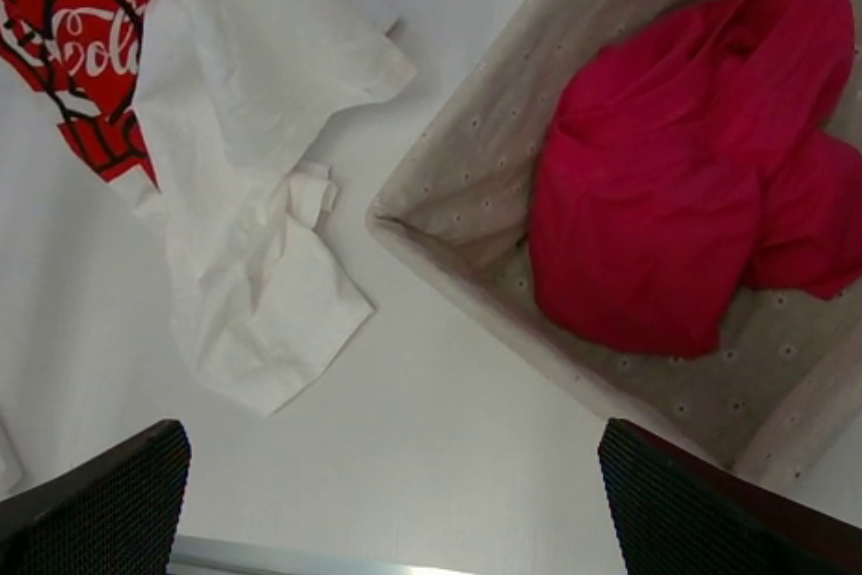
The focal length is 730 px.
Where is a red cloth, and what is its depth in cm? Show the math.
Location: (693, 183)
Edge pixels: (640, 34), (754, 287)
Size in pixels = √((754 - 640)² + (287 - 34)²) = 277 px
True size ≈ 17.7 cm
Distance from the camera = focal length · true size / size in pixels = 730 · 17.7 / 277 = 46.6 cm
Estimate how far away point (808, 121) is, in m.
0.443
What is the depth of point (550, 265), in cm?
49.1
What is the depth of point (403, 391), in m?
0.570
